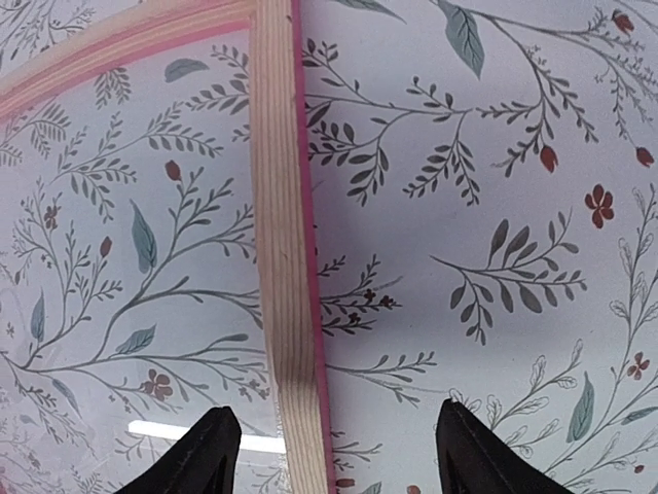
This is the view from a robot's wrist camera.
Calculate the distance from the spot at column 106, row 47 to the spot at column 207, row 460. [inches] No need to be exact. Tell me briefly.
~8 inches
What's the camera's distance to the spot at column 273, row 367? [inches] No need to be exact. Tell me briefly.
5 inches.
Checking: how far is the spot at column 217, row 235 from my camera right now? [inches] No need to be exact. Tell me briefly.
About 5 inches from the camera.
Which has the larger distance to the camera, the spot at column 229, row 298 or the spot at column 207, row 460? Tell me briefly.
The spot at column 229, row 298 is deeper.
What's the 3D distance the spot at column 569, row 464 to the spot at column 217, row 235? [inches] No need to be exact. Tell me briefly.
Around 8 inches.
